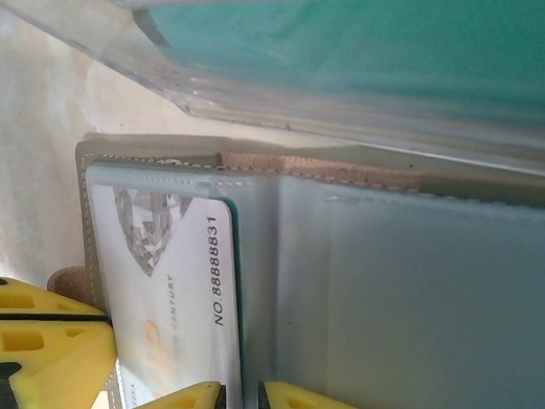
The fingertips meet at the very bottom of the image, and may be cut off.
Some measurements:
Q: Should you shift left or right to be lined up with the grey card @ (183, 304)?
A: left
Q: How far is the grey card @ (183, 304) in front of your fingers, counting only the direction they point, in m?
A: 0.015 m
